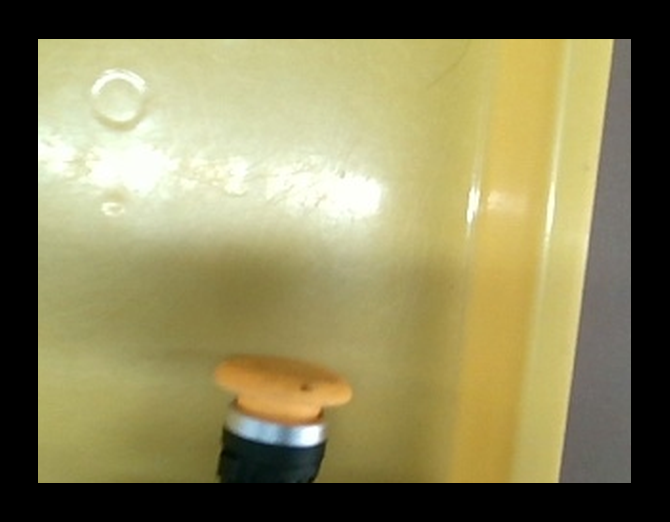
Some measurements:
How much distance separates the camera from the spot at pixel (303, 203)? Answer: 8.7 inches.
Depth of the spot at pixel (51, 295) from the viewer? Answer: 8.4 inches.
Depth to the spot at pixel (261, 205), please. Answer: 8.7 inches.
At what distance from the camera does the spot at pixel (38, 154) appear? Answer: 8.3 inches.
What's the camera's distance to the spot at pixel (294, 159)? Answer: 8.7 inches.
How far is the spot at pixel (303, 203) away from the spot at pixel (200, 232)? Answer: 1.2 inches.
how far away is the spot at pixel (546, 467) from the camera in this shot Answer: 8.2 inches.
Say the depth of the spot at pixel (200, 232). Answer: 8.6 inches.
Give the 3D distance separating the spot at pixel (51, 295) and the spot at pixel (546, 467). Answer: 6.0 inches.
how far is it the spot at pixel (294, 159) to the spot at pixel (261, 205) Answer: 0.6 inches.
